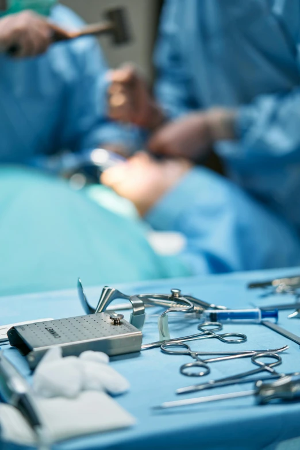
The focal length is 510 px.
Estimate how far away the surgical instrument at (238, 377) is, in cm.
51.8
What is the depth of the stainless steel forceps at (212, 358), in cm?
57.6
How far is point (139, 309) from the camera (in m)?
0.696
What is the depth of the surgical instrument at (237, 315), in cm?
70.9
